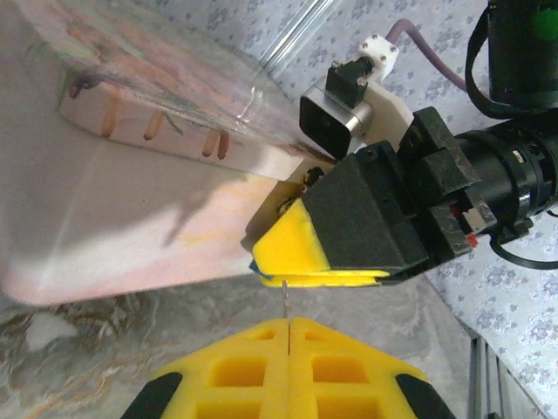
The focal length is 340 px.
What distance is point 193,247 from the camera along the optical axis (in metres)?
0.158

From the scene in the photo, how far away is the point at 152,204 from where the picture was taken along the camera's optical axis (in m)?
0.125

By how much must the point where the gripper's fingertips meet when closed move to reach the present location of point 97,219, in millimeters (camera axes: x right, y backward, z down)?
(-63, -20, -32)

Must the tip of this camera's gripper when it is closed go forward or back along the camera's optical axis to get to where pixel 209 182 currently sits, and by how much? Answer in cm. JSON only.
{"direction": "forward", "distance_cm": 4.6}

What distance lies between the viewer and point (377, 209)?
0.518 feet

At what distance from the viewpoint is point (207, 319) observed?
0.240 meters

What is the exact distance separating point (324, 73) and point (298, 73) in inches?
2.60

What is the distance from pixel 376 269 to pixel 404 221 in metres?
0.027

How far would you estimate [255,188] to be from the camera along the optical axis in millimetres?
164

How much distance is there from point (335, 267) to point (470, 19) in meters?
0.668

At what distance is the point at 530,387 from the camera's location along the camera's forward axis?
62.4 cm

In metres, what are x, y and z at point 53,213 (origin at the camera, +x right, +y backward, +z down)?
(-0.071, -0.105, 0.001)

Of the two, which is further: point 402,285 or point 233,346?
point 402,285

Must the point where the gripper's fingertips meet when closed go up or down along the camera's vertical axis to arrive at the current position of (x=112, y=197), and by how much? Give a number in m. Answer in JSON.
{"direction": "up", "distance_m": 0.039}

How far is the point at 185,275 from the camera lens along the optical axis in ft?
0.546

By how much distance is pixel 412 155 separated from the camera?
16.3 cm

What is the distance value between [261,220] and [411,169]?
0.081m

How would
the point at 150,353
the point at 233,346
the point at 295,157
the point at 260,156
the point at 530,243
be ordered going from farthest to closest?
the point at 530,243, the point at 150,353, the point at 295,157, the point at 260,156, the point at 233,346

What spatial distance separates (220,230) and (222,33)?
0.606 metres

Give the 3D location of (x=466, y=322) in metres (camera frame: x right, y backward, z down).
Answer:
(0.359, -0.667, 0.221)

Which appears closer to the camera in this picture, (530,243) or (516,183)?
(516,183)

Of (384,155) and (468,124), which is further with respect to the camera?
(468,124)

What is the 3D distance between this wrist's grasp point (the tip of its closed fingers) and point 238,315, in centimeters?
17.8

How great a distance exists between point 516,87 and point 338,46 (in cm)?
63.7

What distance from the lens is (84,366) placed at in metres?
0.169

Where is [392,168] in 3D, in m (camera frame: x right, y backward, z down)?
(0.054, -0.169, -0.021)

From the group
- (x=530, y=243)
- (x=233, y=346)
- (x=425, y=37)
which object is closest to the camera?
(x=233, y=346)
